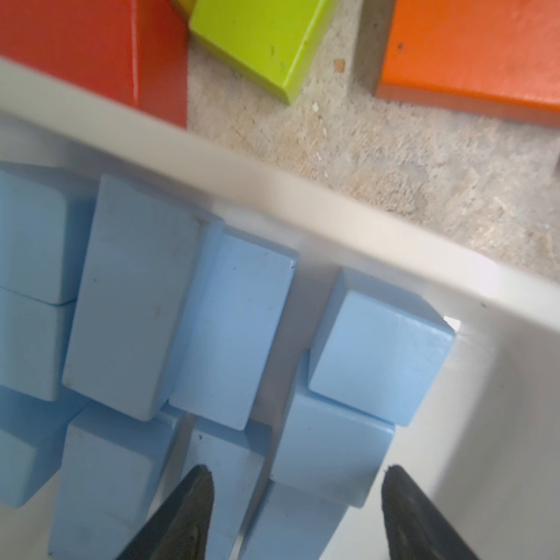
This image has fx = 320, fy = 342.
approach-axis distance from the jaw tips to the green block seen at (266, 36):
4 centimetres
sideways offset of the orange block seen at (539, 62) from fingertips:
Right by 6 centimetres
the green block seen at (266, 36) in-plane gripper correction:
Left by 1 centimetre and up by 11 centimetres
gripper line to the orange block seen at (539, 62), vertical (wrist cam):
Up by 10 centimetres
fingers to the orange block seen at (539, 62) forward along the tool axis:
3 centimetres
